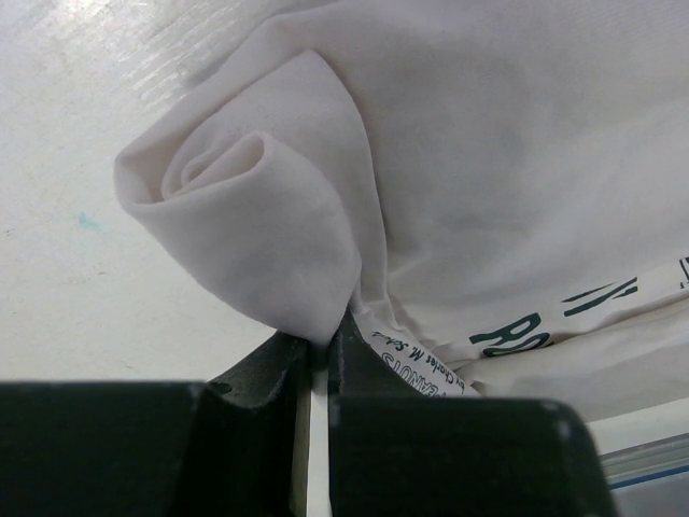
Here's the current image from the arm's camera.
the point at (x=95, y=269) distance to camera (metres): 0.140
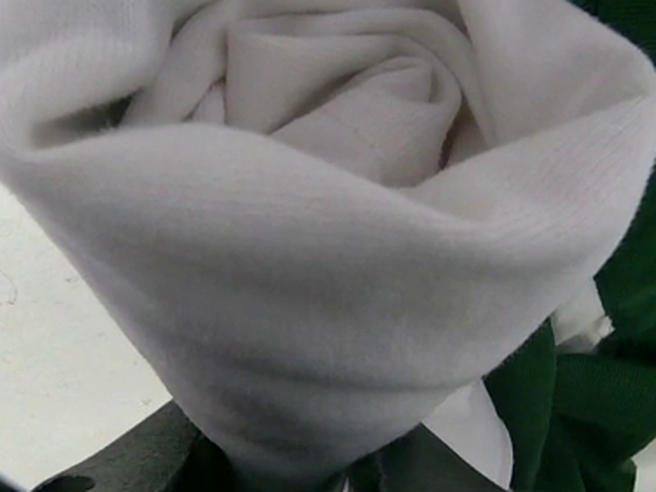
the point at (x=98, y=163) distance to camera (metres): 0.067
